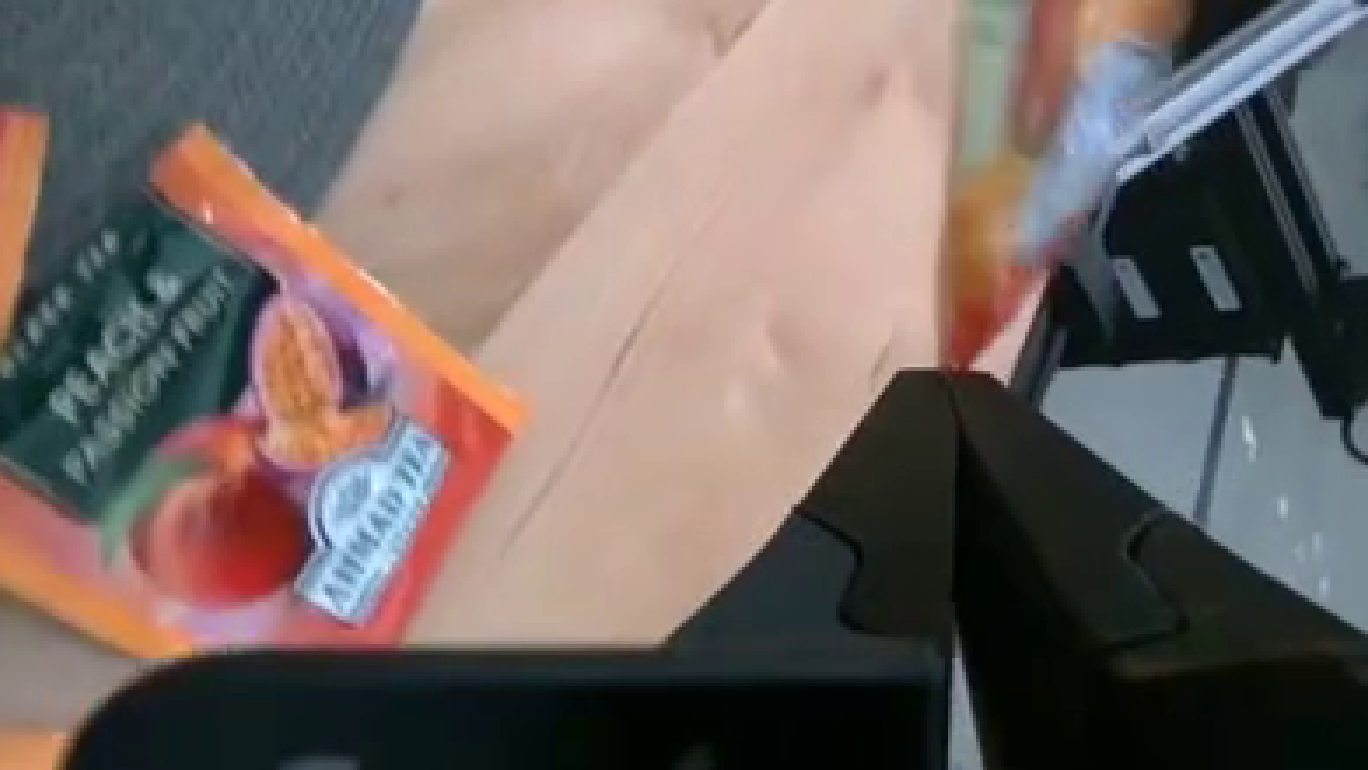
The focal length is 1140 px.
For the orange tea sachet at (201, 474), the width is 7 cm.
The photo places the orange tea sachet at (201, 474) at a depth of 16 cm.
